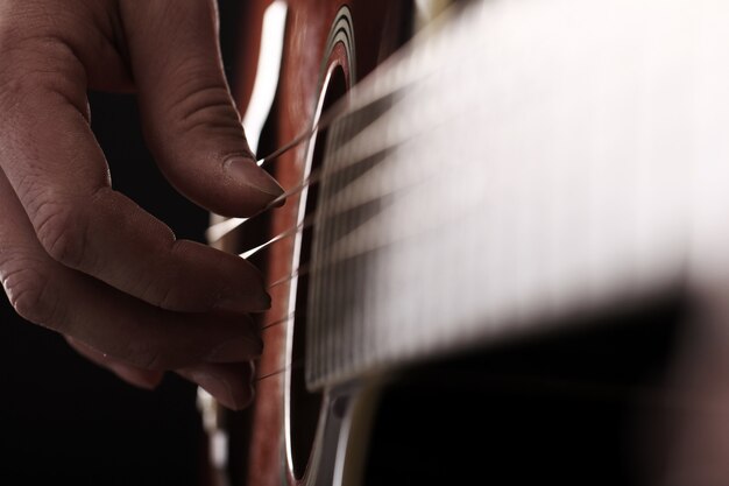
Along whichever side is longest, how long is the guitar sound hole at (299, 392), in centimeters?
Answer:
Maybe 10.0 centimeters.
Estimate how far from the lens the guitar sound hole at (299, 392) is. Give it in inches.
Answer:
Its depth is about 13.4 inches.
